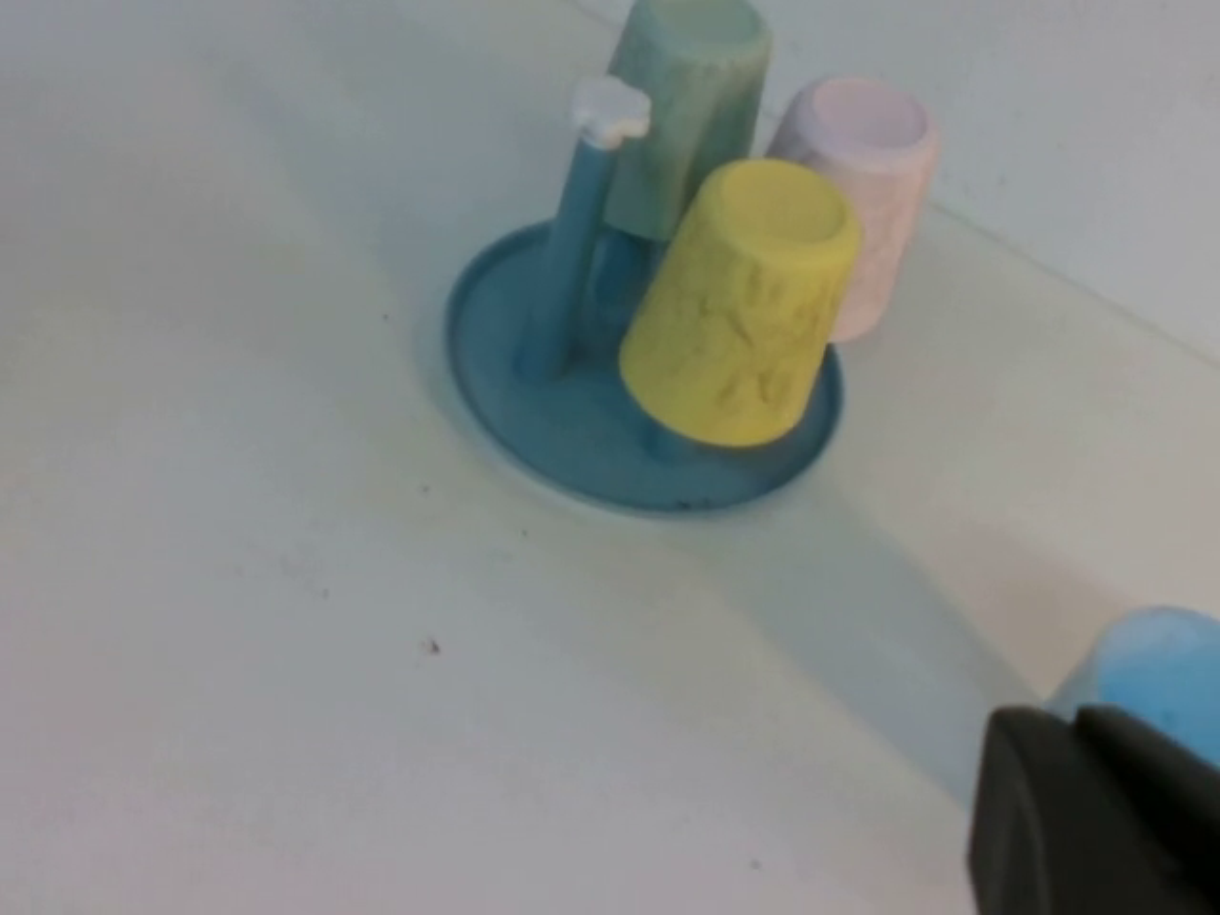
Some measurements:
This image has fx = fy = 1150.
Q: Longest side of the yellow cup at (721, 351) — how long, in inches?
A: 4.1 inches
